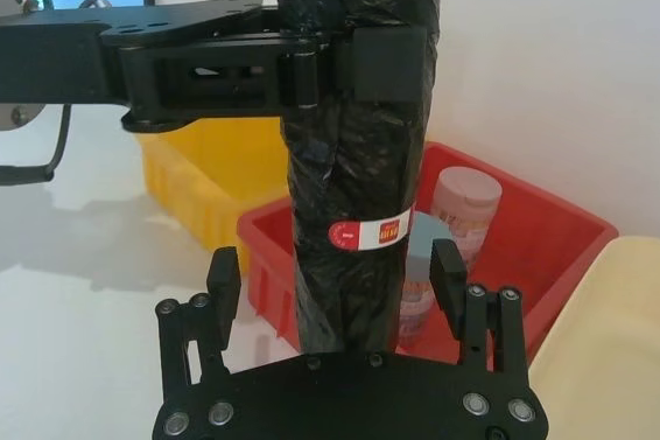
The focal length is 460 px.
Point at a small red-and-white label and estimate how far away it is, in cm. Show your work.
Position in the image: (370, 230)
Edge pixels: (330, 241), (410, 225)
Span in pixels = √((410 − 330)² + (241 − 225)²) = 82 px
Actual span ≈ 2.6 cm
Distance from the camera = focal length × actual span / span in pixels = 460 × 2.6 / 82 = 14.6 cm
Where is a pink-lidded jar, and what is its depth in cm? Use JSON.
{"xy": [462, 207], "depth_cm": 34.2}
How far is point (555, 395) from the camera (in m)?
0.292
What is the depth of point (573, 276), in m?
0.293
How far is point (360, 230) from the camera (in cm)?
13.5
